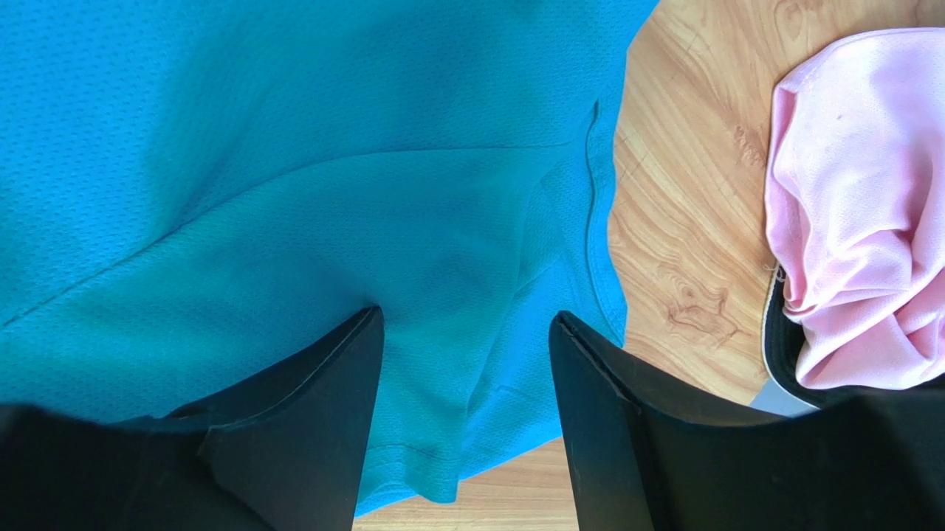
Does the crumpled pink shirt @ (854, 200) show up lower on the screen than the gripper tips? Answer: no
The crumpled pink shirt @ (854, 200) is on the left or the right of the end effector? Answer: right
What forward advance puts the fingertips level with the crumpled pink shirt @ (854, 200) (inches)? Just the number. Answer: 3.9
